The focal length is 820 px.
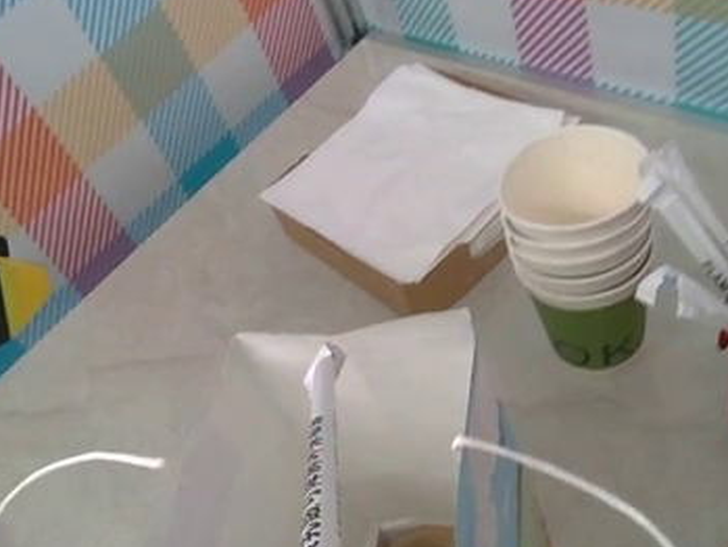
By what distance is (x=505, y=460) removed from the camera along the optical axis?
34.1cm

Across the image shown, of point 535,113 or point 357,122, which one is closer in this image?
point 535,113

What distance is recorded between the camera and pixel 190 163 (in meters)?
0.979

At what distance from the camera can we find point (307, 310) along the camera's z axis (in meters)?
0.744

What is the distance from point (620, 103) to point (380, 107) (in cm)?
22.6

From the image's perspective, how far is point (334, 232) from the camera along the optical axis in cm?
70.6

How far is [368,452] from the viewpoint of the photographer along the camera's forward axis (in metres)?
0.432

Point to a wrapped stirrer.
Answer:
(316, 485)

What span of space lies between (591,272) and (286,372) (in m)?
0.220

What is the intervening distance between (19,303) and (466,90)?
1.666 feet

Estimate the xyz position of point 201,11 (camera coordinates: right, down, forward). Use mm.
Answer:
(-179, -284, 918)

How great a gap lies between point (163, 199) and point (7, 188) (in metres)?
0.194

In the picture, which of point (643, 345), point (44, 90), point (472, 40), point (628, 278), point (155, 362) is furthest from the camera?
point (472, 40)

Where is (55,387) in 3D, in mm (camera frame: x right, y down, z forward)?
(-305, 112, 783)

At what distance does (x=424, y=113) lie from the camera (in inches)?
30.50

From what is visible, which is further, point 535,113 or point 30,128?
point 30,128

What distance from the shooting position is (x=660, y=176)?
1.460ft

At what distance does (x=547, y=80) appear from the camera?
876 mm
